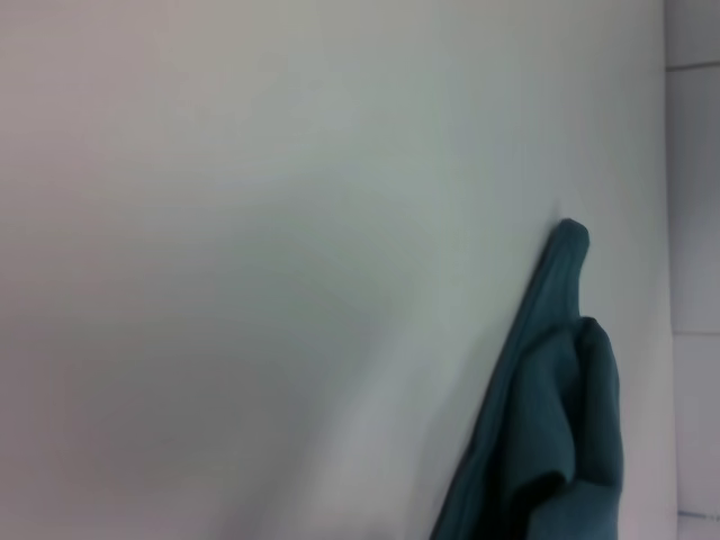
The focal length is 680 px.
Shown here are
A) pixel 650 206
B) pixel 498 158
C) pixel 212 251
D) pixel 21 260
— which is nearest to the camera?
pixel 21 260

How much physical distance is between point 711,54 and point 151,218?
2.991 feet

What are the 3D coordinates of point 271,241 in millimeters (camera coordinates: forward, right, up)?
(133, -16, 7)

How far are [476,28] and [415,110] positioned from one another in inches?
2.60

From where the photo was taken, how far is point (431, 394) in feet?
0.681

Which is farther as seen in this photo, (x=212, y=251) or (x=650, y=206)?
(x=650, y=206)

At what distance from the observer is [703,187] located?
0.904 m

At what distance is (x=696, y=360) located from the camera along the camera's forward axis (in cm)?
102.6

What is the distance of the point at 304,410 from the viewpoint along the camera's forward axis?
145 mm

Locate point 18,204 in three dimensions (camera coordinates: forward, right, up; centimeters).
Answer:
(9.0, -4.3, 0.9)

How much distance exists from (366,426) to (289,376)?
0.038m

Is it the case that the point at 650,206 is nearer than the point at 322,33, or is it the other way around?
the point at 322,33

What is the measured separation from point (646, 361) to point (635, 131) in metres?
0.249

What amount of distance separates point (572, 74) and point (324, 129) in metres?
0.279

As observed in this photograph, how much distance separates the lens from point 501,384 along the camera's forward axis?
0.265 meters

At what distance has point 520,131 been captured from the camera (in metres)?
0.294

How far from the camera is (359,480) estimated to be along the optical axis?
16.7cm

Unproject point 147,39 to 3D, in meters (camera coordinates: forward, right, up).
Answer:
(0.106, -0.031, 0.036)

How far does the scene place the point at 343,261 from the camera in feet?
0.521

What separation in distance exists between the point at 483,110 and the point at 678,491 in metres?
1.122

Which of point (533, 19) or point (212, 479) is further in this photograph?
point (533, 19)

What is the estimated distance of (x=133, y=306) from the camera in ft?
0.335

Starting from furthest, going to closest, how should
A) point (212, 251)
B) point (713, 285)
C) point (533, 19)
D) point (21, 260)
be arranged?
point (713, 285) > point (533, 19) > point (212, 251) > point (21, 260)
